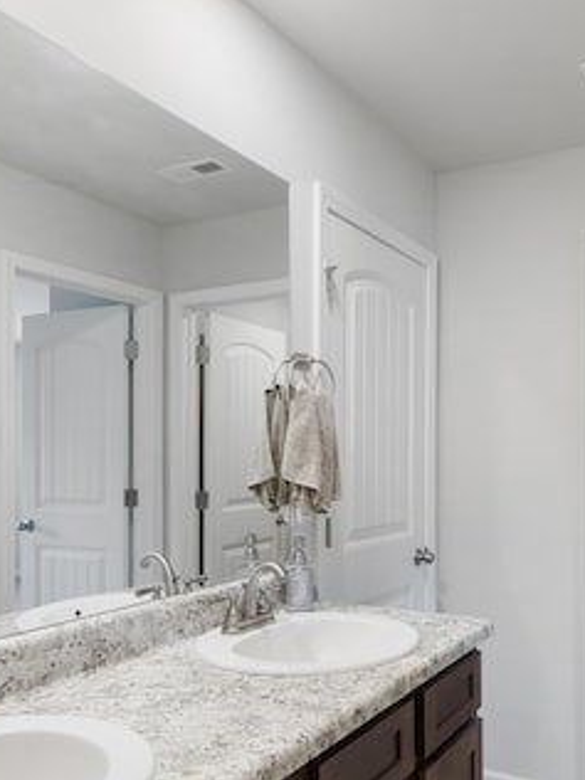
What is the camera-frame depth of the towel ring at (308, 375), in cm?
199.5
